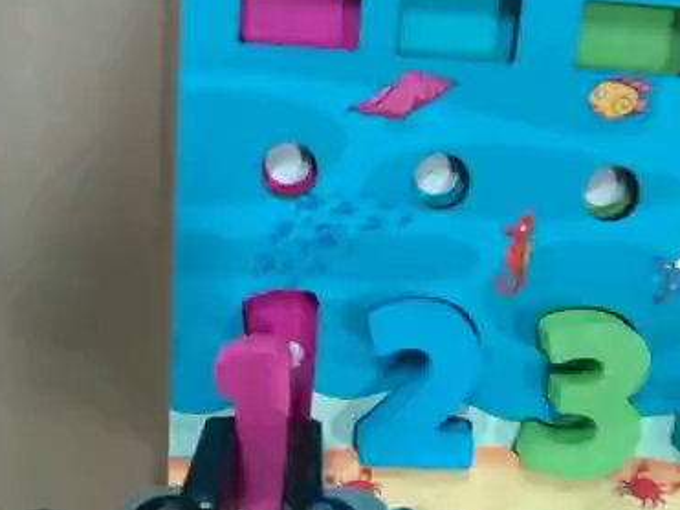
Q: Let me know the depth of the surface at (19, 303).
A. 358mm
B. 238mm
C. 158mm
A: C.
Q: How far off is the surface at (431, 356) from whoever took this picture?
A. 156mm
B. 83mm
A: A.
Q: At what distance from the camera does the surface at (416, 44) appear?
A. 145mm
B. 83mm
A: A.
Q: What's the length of the vector from the surface at (416, 44) to the surface at (431, 356)?
A. 66mm
B. 45mm
A: A.
Q: Please determine how far apart the surface at (19, 303) and the surface at (57, 358) are.
A: 15mm
Q: What's the camera depth reading for the surface at (230, 270)?
A. 255mm
B. 153mm
A: B.
Q: Find the distance between the surface at (4, 221) and the camera.
A. 153mm
B. 218mm
A: A.
